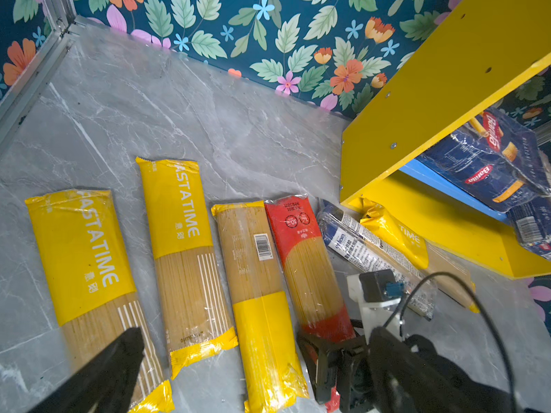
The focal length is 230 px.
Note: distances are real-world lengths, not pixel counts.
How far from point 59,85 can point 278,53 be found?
1.368 feet

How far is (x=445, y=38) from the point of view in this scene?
1.239 feet

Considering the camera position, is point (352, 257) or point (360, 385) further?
point (352, 257)

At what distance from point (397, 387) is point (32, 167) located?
0.44 m

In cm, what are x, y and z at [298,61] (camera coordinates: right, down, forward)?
(5.1, -31.1, 53.9)

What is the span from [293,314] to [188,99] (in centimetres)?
41.1

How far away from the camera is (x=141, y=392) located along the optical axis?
220mm

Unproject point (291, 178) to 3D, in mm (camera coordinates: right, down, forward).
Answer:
(29, -52, 469)

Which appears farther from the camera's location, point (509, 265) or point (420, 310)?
point (509, 265)

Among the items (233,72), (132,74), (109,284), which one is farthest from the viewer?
(233,72)

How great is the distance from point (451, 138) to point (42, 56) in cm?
70.4

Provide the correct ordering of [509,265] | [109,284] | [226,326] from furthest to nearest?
[509,265], [226,326], [109,284]

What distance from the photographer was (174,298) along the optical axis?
0.28 metres

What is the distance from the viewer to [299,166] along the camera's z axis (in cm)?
49.2

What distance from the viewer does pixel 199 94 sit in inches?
18.20

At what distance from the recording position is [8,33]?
346 millimetres

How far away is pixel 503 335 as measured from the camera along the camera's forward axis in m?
0.53

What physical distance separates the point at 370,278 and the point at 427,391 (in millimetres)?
223

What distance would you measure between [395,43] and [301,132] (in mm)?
259

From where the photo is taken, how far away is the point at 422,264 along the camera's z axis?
469mm

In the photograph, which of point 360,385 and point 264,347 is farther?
point 264,347

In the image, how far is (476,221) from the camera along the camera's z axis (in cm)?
65.2

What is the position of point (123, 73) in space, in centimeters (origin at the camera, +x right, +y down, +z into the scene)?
(-28.1, -22.8, 40.8)
